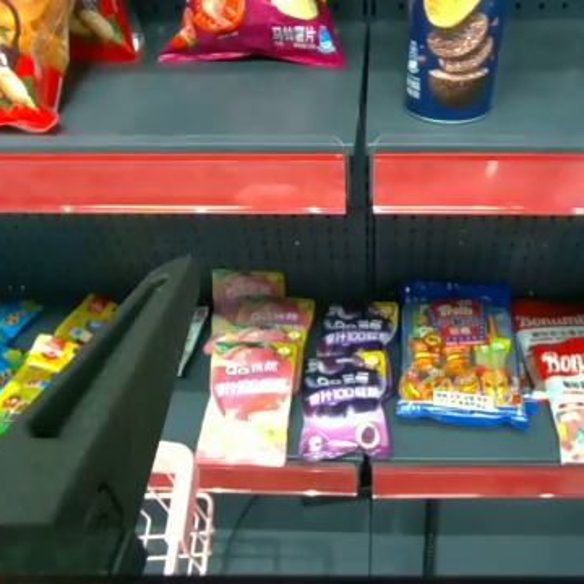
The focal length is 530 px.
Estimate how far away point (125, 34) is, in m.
0.488
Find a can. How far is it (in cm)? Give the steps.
Position in the image: (456, 26)
Opposite edges: (407, 58), (496, 62)
Size in pixels = √((496 − 407)² + (62 − 58)²) = 89 px
Real size ≈ 6.1 cm
Distance from the camera = focal length × real size ÷ size in pixels = 530 × 6.1 ÷ 89 = 36.3 cm
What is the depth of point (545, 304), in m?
0.815
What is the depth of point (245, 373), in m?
0.680
